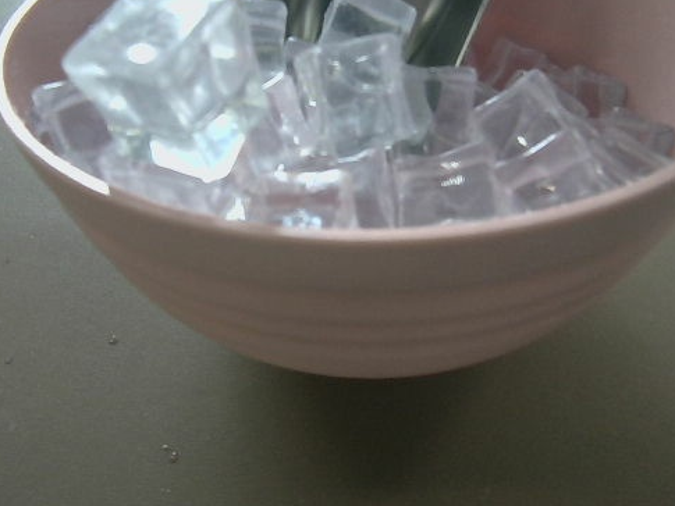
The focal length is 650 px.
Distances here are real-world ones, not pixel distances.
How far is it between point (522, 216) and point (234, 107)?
8.6 centimetres

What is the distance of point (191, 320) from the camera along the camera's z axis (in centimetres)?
16.3

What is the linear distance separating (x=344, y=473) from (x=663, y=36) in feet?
0.563

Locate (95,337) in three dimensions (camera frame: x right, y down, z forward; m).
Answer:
(-0.090, 0.031, 0.241)

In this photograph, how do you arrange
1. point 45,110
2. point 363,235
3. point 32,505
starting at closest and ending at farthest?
point 363,235
point 45,110
point 32,505

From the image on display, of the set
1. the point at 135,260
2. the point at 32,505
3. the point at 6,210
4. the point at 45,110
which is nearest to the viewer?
the point at 135,260

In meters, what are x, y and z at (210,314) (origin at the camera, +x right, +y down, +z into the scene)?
(-0.030, 0.014, 0.151)

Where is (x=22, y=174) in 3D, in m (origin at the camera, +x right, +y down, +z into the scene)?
(-0.143, -0.036, 0.291)

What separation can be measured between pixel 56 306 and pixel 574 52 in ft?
0.710

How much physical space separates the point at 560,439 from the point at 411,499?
2.06 inches

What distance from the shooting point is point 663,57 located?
0.204m

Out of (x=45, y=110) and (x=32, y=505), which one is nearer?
(x=45, y=110)

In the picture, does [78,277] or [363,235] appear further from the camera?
[78,277]

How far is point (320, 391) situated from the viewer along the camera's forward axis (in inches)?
8.84

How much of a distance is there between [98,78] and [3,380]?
0.129 meters

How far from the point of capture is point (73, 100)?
0.574 ft

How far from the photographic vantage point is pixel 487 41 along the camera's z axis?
24.8cm

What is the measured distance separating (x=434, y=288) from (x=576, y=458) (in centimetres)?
11.4

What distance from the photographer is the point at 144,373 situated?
232mm

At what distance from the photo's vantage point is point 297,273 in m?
0.125

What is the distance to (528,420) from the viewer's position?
0.707ft

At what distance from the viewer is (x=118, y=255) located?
0.149 meters

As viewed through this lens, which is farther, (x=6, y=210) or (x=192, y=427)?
(x=6, y=210)
